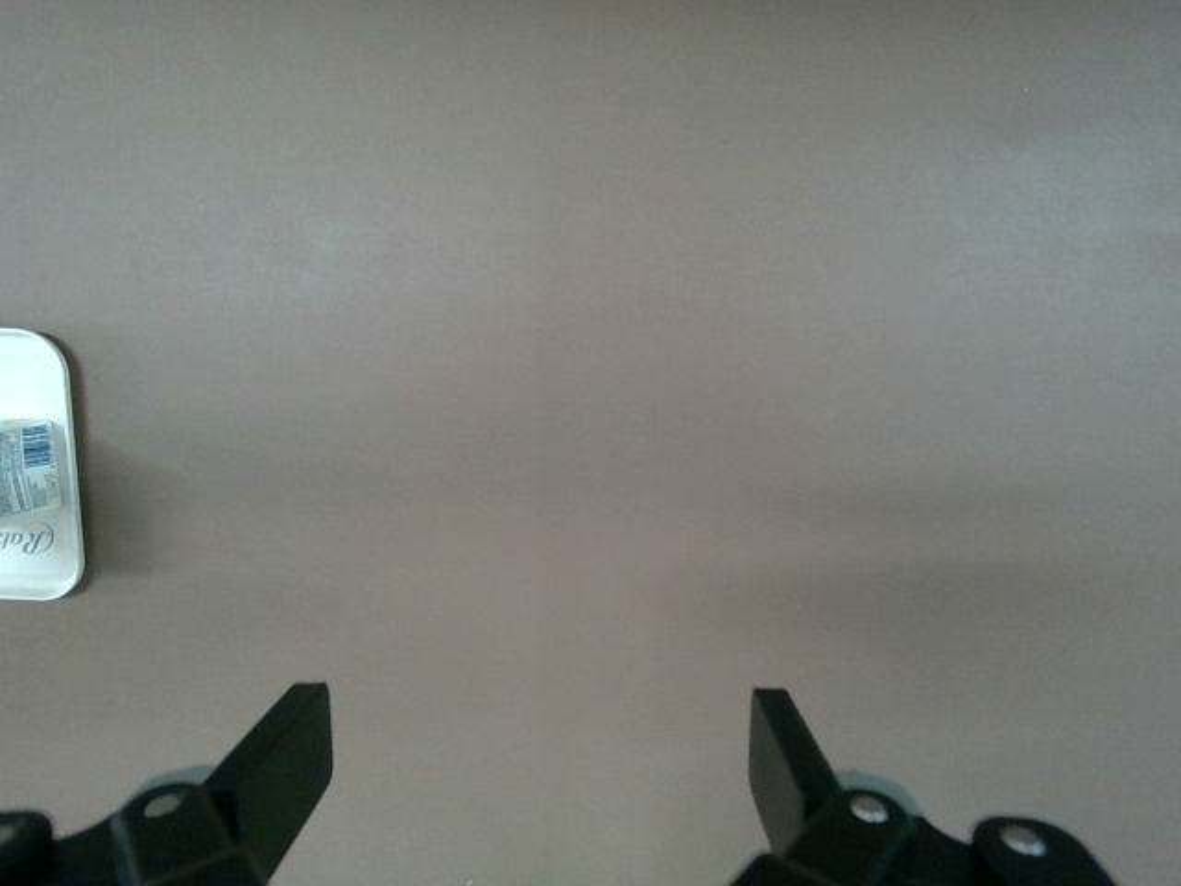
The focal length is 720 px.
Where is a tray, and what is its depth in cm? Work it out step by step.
Pixel: (35, 554)
Edges: (42, 336), (42, 600)
Span in the image = 600 - 336 = 264 px
Actual span: about 21.8 cm
Distance from the camera = focal length * actual span / span in the image = 720 * 21.8 / 264 = 59.5 cm
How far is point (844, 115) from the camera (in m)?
0.52
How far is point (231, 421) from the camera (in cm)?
57.0
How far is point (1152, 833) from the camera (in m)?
0.60
